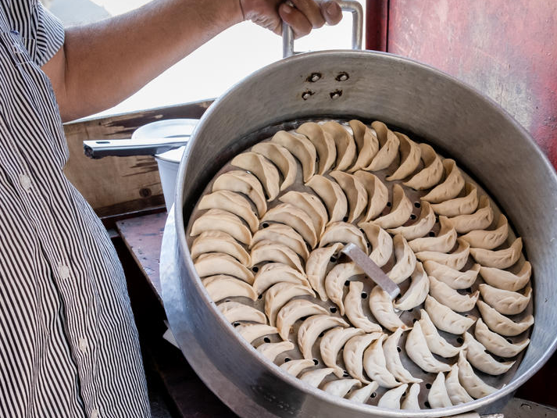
Judging by the image, how wide do you think the spiral arrangement of dumplings is, in cm? A rough figure will do. 41cm
Tell me the distance from the camera to the dumpling at (x=222, y=225). Answer in cm. A rough figure will do. 98cm
What's the biggest dimension of the dumpling at (x=222, y=225), in cm? A rough figure will do. 6cm
Report the point-to-point distance between the dumpling at (x=222, y=225) and the spiral arrangement of dumplings at (x=333, y=298). Answer in cm. A rough figure will do. 15cm
